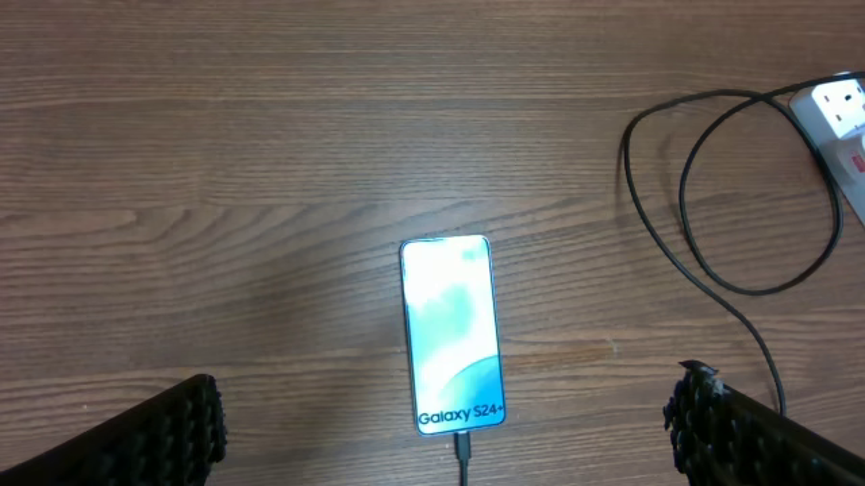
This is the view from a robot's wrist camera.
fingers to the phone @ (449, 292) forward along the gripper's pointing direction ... 0.24 m
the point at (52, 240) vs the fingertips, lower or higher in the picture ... higher
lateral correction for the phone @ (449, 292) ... right
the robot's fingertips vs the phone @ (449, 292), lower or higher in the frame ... lower
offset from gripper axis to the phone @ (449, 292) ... right 0.01 m, then down 0.12 m
